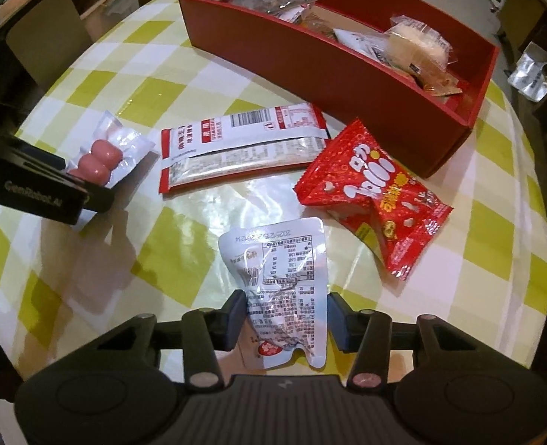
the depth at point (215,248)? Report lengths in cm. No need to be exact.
18 centimetres
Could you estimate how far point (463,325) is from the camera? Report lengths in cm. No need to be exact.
15 centimetres
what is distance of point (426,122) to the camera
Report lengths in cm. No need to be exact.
15 centimetres
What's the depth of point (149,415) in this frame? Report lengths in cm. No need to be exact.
4 centimetres
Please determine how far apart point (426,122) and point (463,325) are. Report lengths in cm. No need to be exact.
14 centimetres
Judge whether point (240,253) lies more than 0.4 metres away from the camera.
Nope
